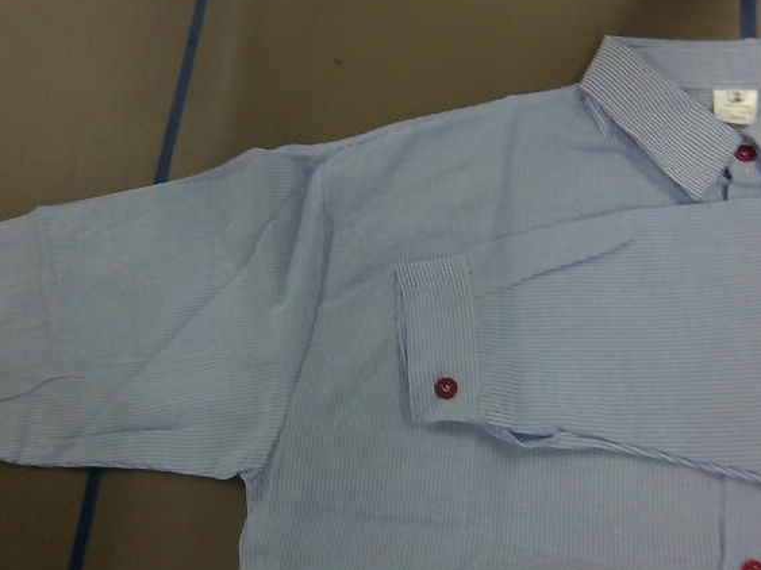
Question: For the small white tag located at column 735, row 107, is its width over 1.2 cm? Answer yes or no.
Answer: yes

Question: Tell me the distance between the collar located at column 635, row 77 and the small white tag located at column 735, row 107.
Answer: 6.4 cm

